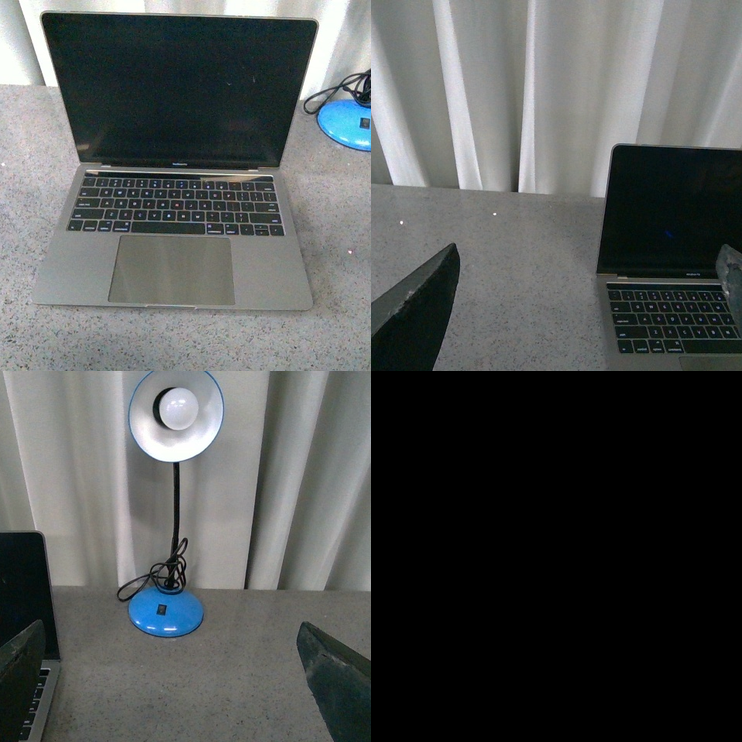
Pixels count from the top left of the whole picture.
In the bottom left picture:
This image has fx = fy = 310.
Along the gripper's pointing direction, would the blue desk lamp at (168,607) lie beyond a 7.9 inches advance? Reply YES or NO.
YES
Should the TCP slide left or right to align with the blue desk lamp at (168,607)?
right
